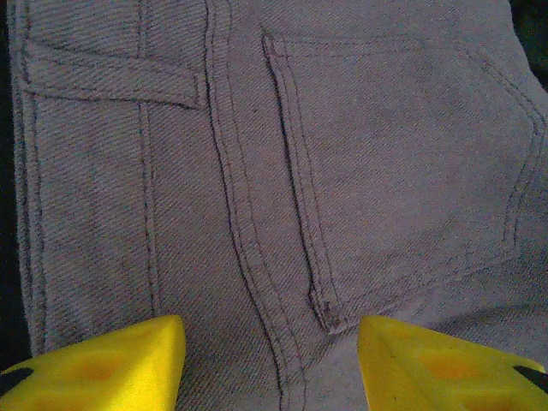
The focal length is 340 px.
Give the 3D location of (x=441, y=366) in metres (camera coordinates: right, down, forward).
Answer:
(0.037, 0.034, 0.071)

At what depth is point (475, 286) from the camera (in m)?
0.152

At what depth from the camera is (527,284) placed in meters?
0.156

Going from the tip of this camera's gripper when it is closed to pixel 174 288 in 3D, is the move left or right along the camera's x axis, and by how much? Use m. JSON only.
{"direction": "left", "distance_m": 0.028}

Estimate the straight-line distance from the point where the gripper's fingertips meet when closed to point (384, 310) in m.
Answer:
0.055

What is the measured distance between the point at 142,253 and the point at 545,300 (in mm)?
180

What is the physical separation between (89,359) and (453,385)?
0.230ft

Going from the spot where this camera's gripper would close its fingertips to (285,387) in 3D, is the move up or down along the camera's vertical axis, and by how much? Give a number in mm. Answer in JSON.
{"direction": "down", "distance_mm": 23}

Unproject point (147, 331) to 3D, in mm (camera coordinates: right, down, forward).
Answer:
(-28, 29, 78)

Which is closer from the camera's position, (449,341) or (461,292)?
(449,341)

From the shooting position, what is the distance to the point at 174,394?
0.083 metres

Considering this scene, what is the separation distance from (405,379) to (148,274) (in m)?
0.069

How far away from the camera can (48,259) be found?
0.085 meters

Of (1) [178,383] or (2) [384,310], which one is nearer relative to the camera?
(1) [178,383]

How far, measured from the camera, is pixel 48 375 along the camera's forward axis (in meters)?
0.061

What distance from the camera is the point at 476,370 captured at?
2.54 inches

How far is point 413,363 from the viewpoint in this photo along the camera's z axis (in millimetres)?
64

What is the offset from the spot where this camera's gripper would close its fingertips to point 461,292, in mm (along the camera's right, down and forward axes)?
(87, 4, 59)

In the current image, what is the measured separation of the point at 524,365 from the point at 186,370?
0.266 ft

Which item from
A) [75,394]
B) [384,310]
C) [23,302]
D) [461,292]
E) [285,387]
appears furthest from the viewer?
[461,292]

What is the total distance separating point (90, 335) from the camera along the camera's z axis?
91mm

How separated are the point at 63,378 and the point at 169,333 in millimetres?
24

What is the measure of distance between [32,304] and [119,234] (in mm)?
27

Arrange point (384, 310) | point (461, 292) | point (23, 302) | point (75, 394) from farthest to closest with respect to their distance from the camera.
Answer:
point (461, 292)
point (384, 310)
point (23, 302)
point (75, 394)

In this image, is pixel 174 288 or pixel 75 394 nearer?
pixel 75 394

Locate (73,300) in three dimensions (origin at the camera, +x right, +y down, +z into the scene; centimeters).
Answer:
(-5.2, 2.5, 8.9)

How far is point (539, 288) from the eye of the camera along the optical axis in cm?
15.7
